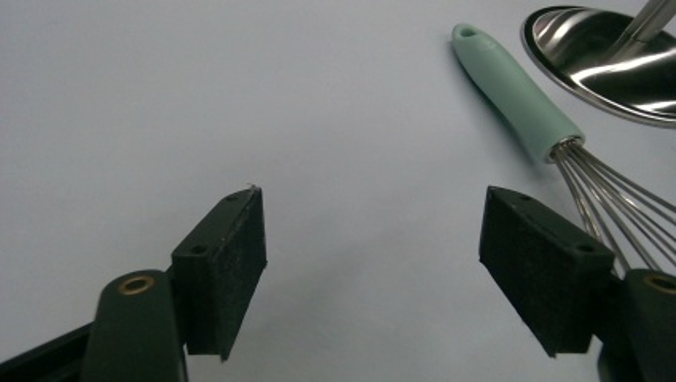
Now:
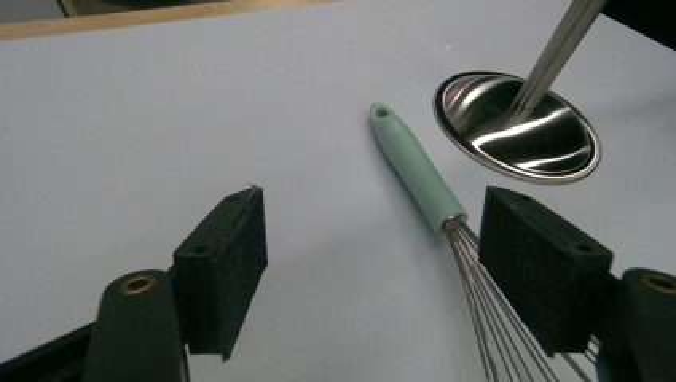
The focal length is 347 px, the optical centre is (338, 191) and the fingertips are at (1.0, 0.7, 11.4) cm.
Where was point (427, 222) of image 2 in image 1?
[526, 152]
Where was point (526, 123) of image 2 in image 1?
[640, 57]
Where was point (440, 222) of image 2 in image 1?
[549, 146]
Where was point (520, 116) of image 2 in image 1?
[631, 50]
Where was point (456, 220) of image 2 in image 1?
[570, 143]
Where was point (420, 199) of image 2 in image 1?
[520, 123]
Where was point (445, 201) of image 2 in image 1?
[555, 122]
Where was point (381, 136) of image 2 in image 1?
[467, 56]
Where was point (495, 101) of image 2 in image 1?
[598, 33]
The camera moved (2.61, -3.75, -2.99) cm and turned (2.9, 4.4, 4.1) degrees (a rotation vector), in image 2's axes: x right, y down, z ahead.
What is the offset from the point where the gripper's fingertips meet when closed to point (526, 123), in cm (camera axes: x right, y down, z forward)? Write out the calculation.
Match in image 1: (640, 57)
Lens distortion: small
Corrected for the turn = (640, 57) rotated by (-2.9, -4.4, -4.1) degrees = (582, 65)
Parallax in y = 65 - 123 = -58 px
Pixels from centre = 65 - 191 = -126 px
Depth = (focal length * move down - pixels from centre * move ahead) / parallax = (347 * (-3.75) - (-126) * (-2.99)) / (-58) = (-1301.25 - 376.74) / (-58) = -1677.99 / (-58) = 28.9 cm
Right of the camera ~ 15.8 cm
Down from the camera ~ -5.7 cm
From the fingertips = (right, down, depth) - fingertips = (15.8, -5.7, 28.9) - (1.0, 0.7, 11.4) = (14.8, -6.4, 17.5) cm
Between the fingers? no
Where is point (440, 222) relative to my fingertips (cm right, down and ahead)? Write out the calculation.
Match in image 1: (549, 146)
Lens distortion: small
Corrected for the turn = (549, 146) rotated by (-2.9, -4.4, -4.1) degrees = (510, 152)
Parallax in x = 510 - 440 = 70 px
Pixels from centre = 510 - 338 = 172 px
Depth = (focal length * move right - pixels from centre * move ahead) / parallax = (347 * 2.61 - 172 * (-2.99)) / 70 = (905.67 - (-514.28)) / 70 = 1419.95 / 70 = 20.3 cm
Right of the camera = (x - centre x) * depth / focal length = (440 - 338) * 20.3 / 347 = 6.0 cm
Down from the camera = (y - centre y) * depth / focal length = (222 - 191) * 20.3 / 347 = 1.8 cm
From the fingertips = (right, down, depth) - fingertips = (6.0, 1.8, 20.3) - (1.0, 0.7, 11.4) = (5.0, 1.1, 8.9) cm
Between the fingers? no
